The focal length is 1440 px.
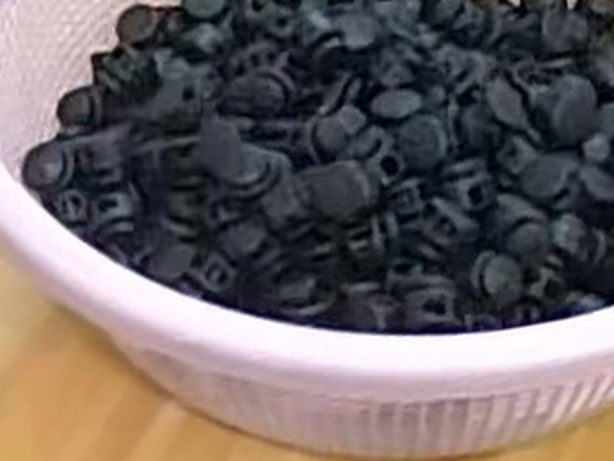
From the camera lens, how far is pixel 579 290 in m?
0.41

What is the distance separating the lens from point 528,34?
504 mm

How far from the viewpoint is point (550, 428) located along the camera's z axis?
0.44 meters

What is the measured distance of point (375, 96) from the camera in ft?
1.47

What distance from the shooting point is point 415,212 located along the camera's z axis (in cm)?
40.0

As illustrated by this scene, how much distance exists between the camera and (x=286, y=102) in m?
0.45

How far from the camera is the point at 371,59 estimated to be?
0.46 metres

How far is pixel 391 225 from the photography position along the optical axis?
15.80 inches

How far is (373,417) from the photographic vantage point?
0.44m
